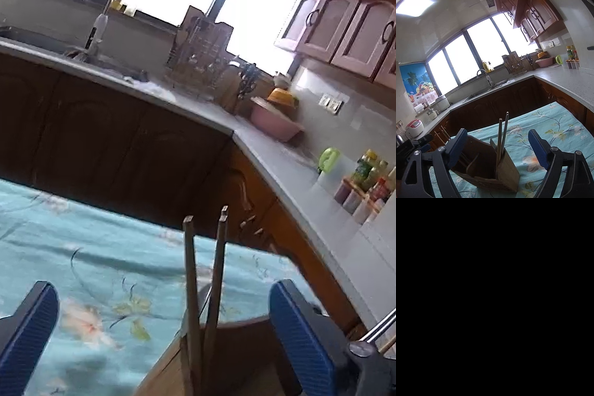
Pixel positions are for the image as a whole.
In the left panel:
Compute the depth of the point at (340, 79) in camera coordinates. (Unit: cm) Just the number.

157.3

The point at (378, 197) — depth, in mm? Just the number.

1138

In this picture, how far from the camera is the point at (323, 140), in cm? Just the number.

166.8

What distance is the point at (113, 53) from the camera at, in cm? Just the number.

153.5

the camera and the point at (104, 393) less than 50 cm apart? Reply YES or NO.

YES.

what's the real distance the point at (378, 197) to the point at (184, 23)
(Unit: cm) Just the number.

117.6

